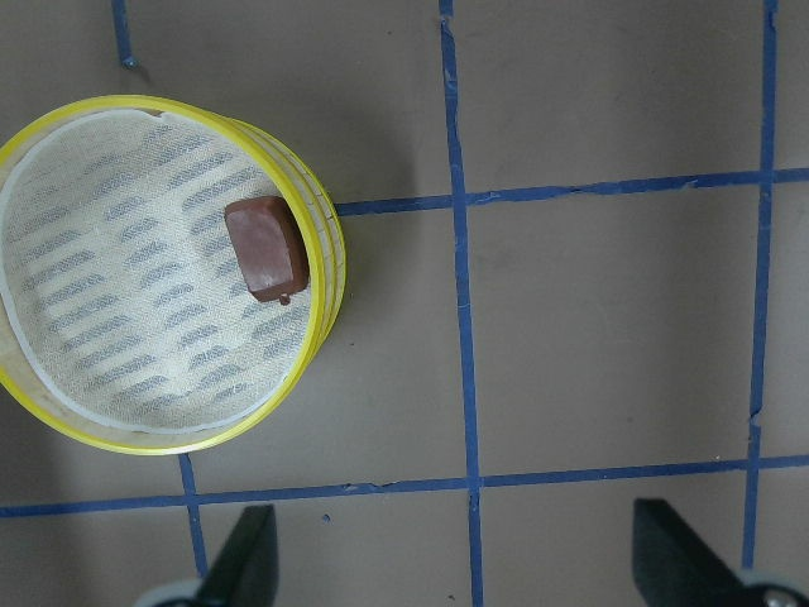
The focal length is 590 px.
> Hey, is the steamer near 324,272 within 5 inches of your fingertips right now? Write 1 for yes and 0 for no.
0
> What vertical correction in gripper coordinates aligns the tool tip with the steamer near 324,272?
up by 2.1 inches
